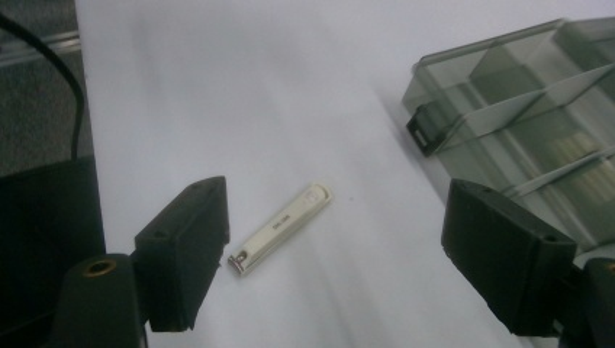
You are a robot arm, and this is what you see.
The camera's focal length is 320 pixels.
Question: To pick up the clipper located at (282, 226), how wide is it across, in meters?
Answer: 0.014

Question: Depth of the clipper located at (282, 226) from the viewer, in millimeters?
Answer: 174

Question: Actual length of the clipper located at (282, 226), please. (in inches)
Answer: 2.8

